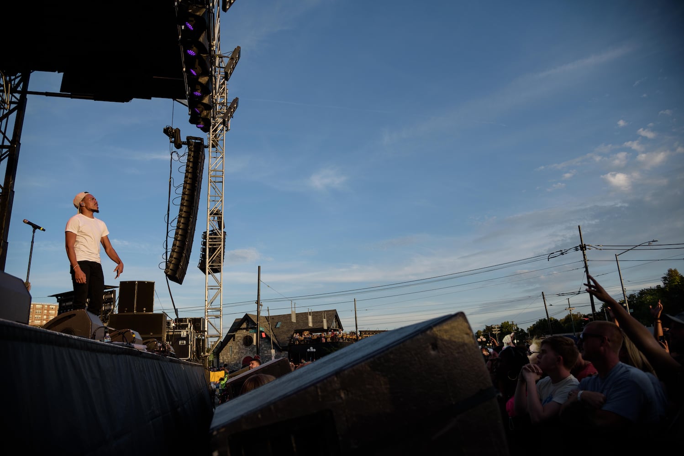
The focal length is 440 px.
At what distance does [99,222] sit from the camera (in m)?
5.28

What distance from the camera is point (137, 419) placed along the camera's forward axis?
6.91 ft

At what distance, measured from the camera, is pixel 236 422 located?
1144 mm

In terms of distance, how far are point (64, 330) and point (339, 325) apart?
65938mm

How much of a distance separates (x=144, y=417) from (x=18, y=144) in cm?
855

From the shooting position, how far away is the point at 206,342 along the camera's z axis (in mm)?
18766

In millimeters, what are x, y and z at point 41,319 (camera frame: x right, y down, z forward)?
(-5253, 1602, 7621)

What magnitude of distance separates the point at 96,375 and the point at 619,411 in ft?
8.64

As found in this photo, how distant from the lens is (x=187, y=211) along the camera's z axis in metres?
16.2

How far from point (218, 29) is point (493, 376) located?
1312cm

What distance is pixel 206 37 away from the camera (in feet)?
26.6

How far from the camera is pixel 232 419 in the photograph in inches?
46.2

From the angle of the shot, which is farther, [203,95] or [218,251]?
[218,251]

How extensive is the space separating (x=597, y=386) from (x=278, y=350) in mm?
53529

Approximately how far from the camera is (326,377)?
1.17 metres

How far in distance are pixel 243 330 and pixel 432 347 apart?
56.3 metres

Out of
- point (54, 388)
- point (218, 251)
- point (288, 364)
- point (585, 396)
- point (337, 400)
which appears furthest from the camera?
point (218, 251)

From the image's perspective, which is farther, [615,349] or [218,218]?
[218,218]

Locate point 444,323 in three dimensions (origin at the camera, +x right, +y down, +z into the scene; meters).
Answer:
(0.29, 0.27, 1.24)

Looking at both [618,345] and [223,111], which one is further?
[223,111]

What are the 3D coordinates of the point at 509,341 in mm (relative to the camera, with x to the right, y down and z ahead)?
(2358, 1605, 6137)

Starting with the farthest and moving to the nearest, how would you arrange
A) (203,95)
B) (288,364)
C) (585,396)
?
1. (203,95)
2. (288,364)
3. (585,396)

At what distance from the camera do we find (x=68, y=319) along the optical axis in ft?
14.5
